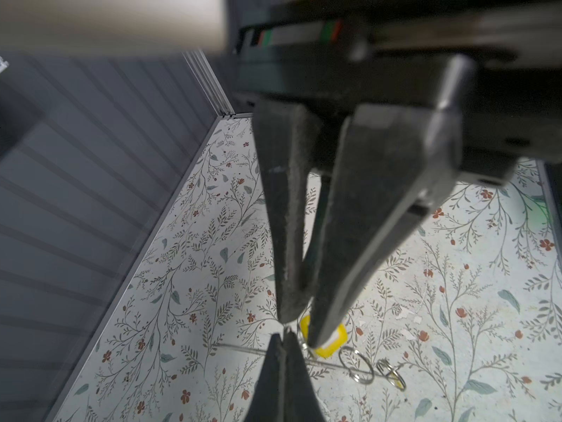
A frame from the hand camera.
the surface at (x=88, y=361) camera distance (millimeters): 451
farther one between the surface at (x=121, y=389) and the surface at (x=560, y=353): surface at (x=121, y=389)
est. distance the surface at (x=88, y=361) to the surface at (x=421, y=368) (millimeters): 571
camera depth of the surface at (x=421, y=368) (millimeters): 294
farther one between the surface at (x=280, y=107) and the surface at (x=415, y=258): surface at (x=415, y=258)
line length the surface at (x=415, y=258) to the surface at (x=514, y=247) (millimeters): 125
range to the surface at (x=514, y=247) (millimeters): 325
